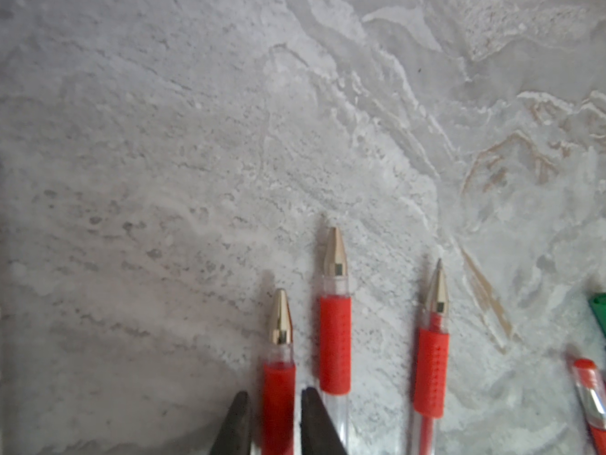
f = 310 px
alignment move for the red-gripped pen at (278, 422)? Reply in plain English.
0.2 cm right and 0.3 cm down in the end effector's frame.
